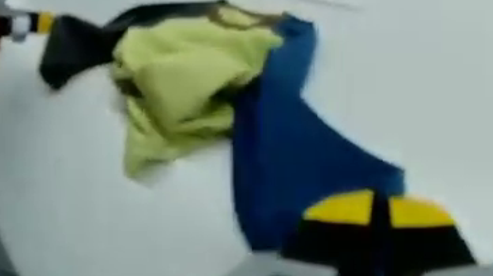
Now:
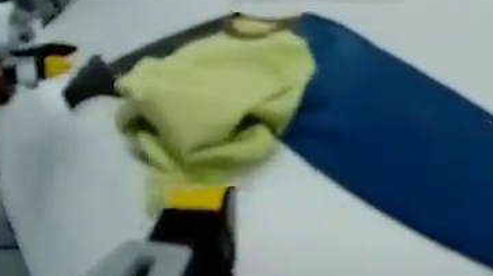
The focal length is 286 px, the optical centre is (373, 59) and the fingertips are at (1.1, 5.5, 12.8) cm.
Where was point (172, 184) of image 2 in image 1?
[151, 146]
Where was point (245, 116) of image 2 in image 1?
[218, 93]
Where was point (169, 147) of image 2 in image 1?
[154, 114]
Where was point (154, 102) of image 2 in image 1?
[146, 71]
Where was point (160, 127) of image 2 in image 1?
[147, 94]
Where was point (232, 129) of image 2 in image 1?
[207, 104]
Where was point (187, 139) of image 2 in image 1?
[174, 110]
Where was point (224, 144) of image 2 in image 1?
[203, 118]
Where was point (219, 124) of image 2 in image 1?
[201, 100]
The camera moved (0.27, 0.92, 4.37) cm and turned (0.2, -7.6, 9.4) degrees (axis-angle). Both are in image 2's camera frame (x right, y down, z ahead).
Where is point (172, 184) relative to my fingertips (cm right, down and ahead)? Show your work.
In image 1: (151, 146)
Lens distortion: too large to triangulate
Depth by eye ≈ 17.7 cm
Right of the camera ≈ -16.7 cm
Down from the camera ≈ 10.4 cm
From the fingertips = (right, down, depth) - fingertips = (-16.7, 10.4, 17.7) - (1.1, 5.5, 12.8) = (-17.8, 4.9, 4.9) cm
Between the fingers? no
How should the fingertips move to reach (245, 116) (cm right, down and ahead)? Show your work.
In image 1: (218, 93)
Lens distortion: too large to triangulate
Depth by eye ≈ 21.6 cm
Right of the camera ≈ -10.5 cm
Down from the camera ≈ 4.7 cm
From the fingertips = (right, down, depth) - fingertips = (-10.5, 4.7, 21.6) - (1.1, 5.5, 12.8) = (-11.6, -0.8, 8.8) cm
Between the fingers? no
